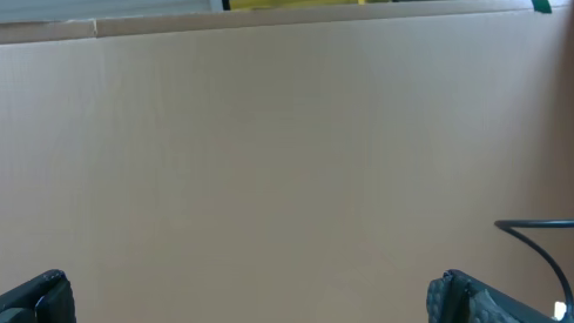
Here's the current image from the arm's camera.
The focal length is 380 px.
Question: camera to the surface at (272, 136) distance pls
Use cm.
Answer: 73.2 centimeters

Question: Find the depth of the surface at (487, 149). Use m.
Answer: 0.852 meters

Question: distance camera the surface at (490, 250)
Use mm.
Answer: 842 millimeters

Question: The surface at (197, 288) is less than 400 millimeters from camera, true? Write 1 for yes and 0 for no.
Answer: 0

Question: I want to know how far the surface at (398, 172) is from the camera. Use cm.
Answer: 79.5 centimeters

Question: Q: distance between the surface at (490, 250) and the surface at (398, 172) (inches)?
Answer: 10.5 inches

